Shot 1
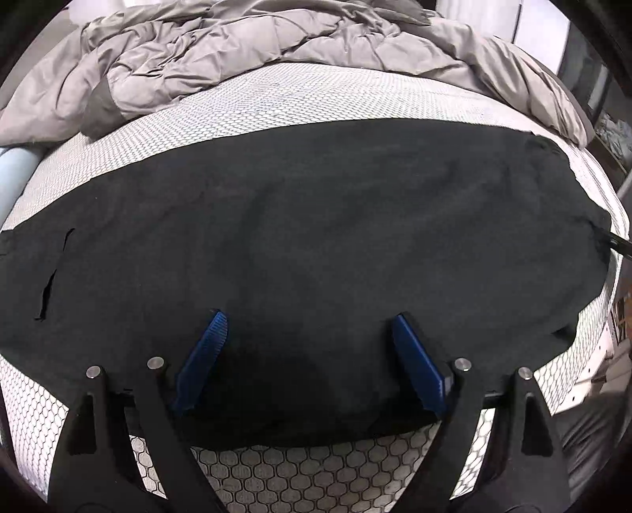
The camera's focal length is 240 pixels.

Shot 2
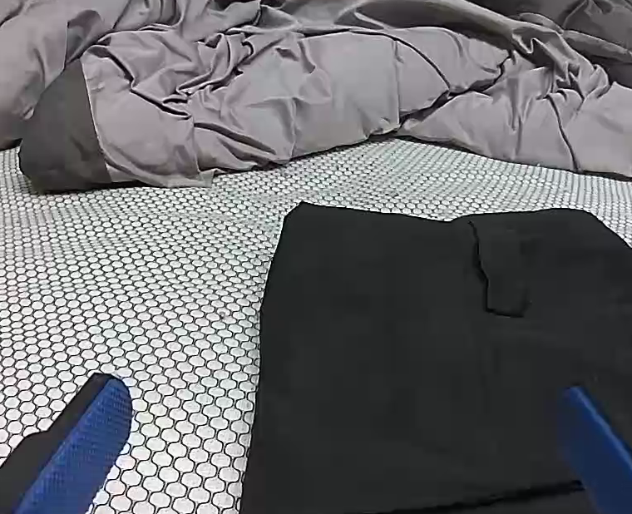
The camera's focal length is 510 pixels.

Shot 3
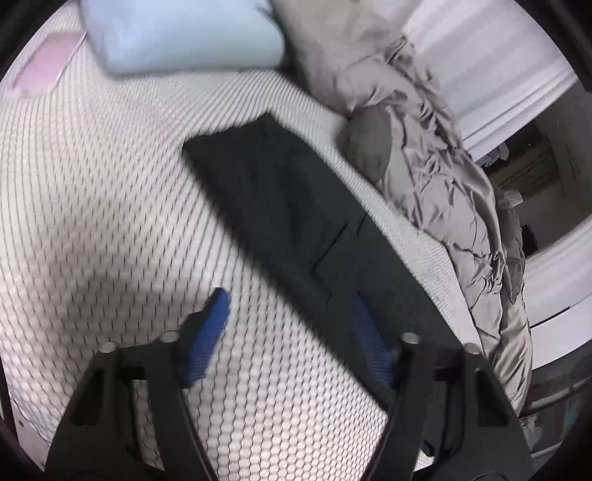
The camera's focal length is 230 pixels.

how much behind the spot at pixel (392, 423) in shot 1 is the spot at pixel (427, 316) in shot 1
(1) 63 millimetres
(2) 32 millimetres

(2) 32 millimetres

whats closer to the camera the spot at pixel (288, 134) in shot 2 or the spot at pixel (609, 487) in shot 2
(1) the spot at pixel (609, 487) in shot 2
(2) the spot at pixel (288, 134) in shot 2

(1) the spot at pixel (609, 487) in shot 2

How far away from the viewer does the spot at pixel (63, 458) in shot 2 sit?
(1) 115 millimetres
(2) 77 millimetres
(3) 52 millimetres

(2) 77 millimetres

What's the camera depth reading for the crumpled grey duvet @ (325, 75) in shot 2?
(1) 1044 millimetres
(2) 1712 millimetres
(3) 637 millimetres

(3) 637 millimetres

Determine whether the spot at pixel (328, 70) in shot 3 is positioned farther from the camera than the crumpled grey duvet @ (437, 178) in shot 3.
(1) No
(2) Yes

(1) No

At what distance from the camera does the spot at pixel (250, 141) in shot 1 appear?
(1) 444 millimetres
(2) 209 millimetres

(2) 209 millimetres

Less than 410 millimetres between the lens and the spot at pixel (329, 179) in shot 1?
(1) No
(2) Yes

(2) Yes

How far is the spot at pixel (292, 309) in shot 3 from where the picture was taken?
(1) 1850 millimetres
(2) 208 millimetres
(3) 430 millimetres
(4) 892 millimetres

(2) 208 millimetres

